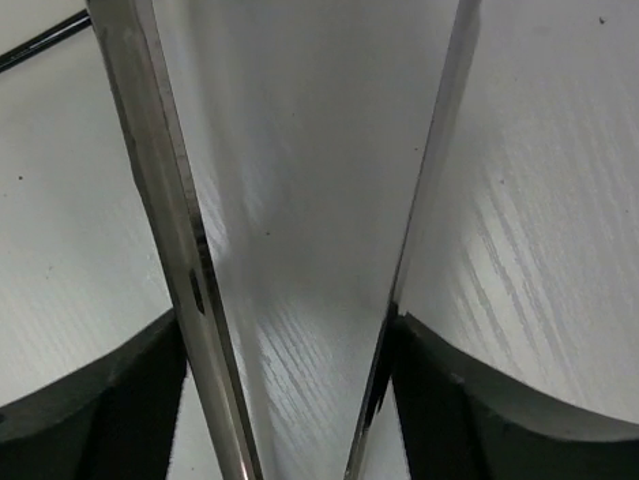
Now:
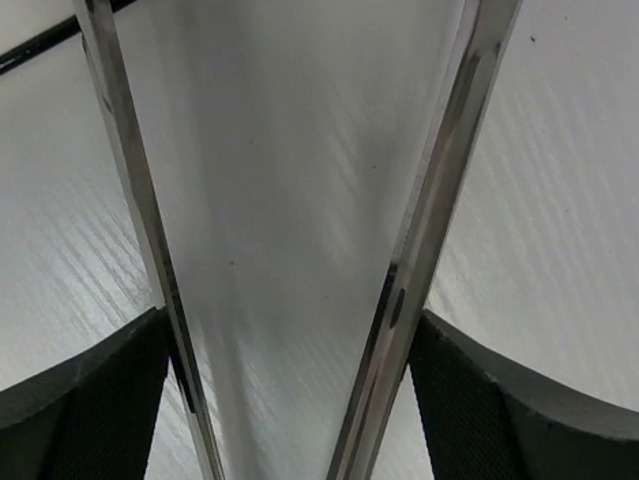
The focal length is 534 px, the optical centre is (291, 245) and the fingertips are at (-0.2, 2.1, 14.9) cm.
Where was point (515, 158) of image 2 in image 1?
[571, 151]
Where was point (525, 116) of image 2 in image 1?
[586, 106]
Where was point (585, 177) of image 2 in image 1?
out of view
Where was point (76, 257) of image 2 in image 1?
[123, 212]
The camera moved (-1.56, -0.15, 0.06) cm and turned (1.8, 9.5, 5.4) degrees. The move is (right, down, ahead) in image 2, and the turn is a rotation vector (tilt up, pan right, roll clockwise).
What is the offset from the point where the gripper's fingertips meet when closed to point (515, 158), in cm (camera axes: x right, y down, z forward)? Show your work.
In image 1: (571, 151)
Lens distortion: small
Corrected for the turn = (571, 151) rotated by (-1.8, -9.5, -5.4) degrees = (457, 154)
Shift in x = 457 − 515 = -58 px
Pixels from centre = 457 − 291 = 166 px
Depth = (focal length × move right − pixels from centre × move ahead) ÷ shift = (534 × (-1.56) − 166 × 0.06) ÷ (-58) = (-833.04 − 9.96) ÷ (-58) = -843 ÷ (-58) = 14.5 cm
Right of the camera = (x − centre x) × depth ÷ focal length = (515 − 291) × 14.5 ÷ 534 = 6.1 cm
Down from the camera = (y − centre y) × depth ÷ focal length = (158 − 245) × 14.5 ÷ 534 = -2.4 cm
From the fingertips = (right, down, depth) − fingertips = (6.1, -2.4, 14.5) − (-0.2, 2.1, 14.9) = (6.3, -4.5, -0.4) cm
Is that point where the fingertips would close? no
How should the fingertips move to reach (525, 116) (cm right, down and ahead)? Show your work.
In image 1: (586, 106)
Lens distortion: small
Corrected for the turn = (586, 106) rotated by (-1.8, -9.5, -5.4) degrees = (465, 112)
Shift in x = 465 − 525 = -60 px
Pixels from centre = 465 − 291 = 174 px
Depth = (focal length × move right − pixels from centre × move ahead) ÷ shift = (534 × (-1.56) − 174 × 0.06) ÷ (-60) = (-833.04 − 10.44) ÷ (-60) = -843.48 ÷ (-60) = 14.1 cm
Right of the camera = (x − centre x) × depth ÷ focal length = (525 − 291) × 14.1 ÷ 534 = 6.2 cm
Down from the camera = (y − centre y) × depth ÷ focal length = (116 − 245) × 14.1 ÷ 534 = -3.4 cm
From the fingertips = (right, down, depth) − fingertips = (6.2, -3.4, 14.1) − (-0.2, 2.1, 14.9) = (6.4, -5.5, -0.8) cm
Is that point where the fingertips would close? no
